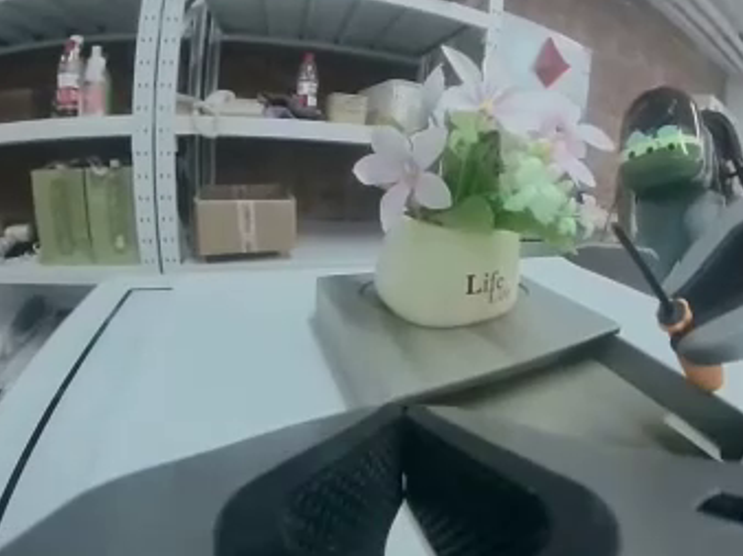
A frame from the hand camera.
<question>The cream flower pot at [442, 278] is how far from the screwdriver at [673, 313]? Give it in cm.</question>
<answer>~14.9 centimetres</answer>
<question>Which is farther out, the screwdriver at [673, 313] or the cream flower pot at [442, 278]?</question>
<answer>The cream flower pot sits farther back.</answer>
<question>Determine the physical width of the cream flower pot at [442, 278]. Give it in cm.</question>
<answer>Close to 7.2 centimetres.</answer>
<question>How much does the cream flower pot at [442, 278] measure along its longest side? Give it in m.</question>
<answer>Approximately 0.116 metres.</answer>
